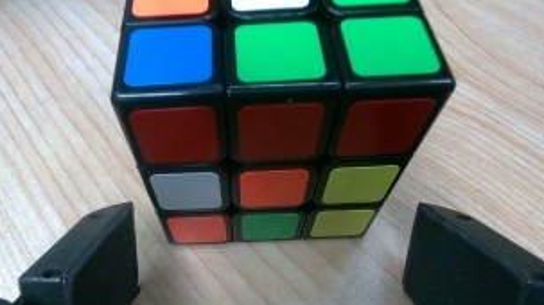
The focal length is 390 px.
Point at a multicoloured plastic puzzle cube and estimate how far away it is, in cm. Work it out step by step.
Position in the image: (282, 90)
Edges: (119, 120), (433, 120)
Span in pixels = 433 − 119 = 314 px
Physical span ≈ 5.0 cm
Distance = focal length × physical span / span in pixels = 390 × 5.0 / 314 = 6.2 cm
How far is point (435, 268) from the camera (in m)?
0.080
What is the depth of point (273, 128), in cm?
6.3
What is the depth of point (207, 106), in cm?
6.2
